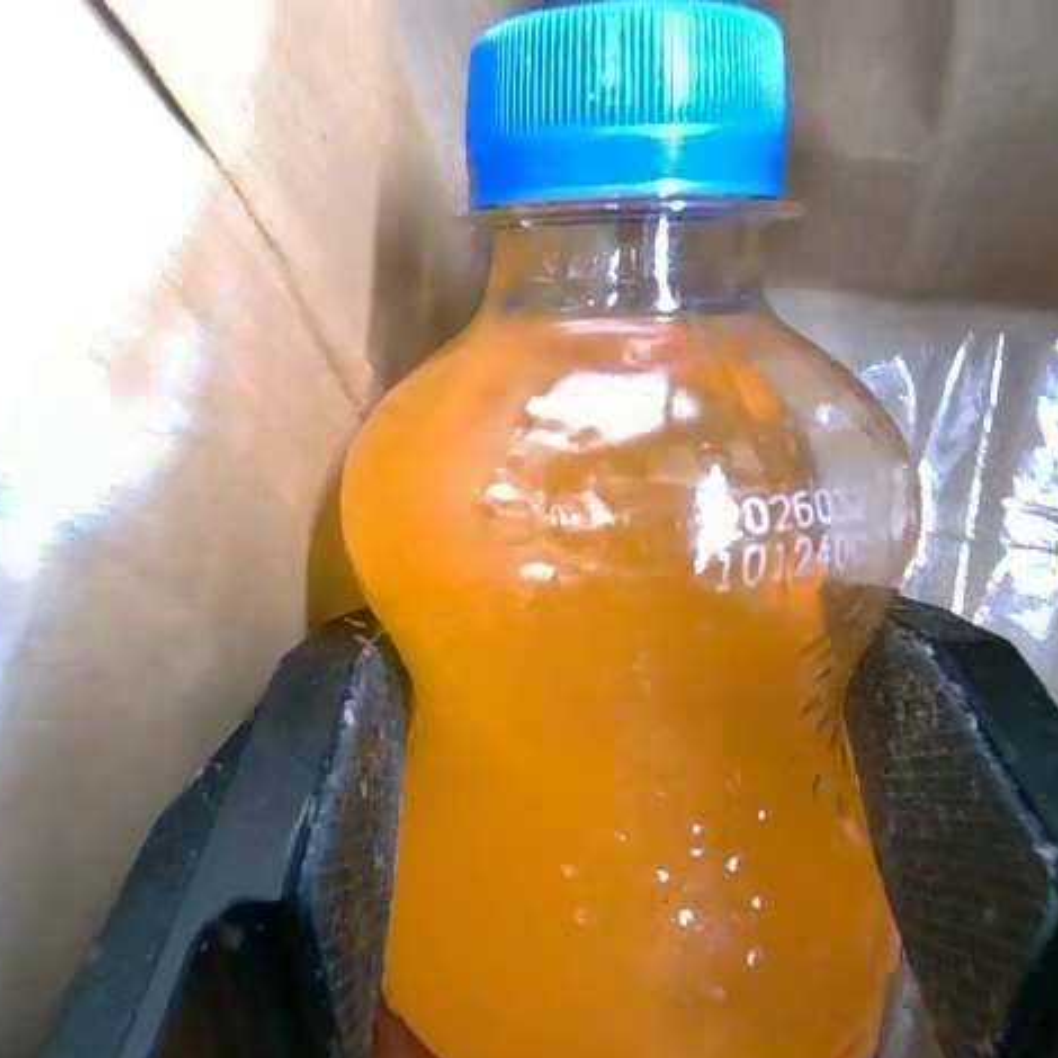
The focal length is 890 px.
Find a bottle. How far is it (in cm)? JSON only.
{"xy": [629, 512], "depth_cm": 8.0}
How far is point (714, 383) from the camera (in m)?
0.083
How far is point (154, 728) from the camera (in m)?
0.079
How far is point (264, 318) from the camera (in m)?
0.088
